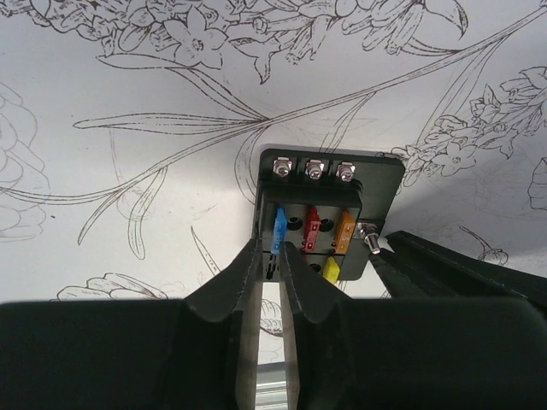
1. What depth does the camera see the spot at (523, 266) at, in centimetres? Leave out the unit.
22.2
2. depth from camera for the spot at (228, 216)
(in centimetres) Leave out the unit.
17.9
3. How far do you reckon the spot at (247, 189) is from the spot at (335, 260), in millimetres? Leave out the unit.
59
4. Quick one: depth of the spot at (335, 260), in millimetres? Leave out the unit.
174
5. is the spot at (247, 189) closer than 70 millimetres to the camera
no
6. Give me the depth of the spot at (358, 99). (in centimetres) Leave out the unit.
14.4
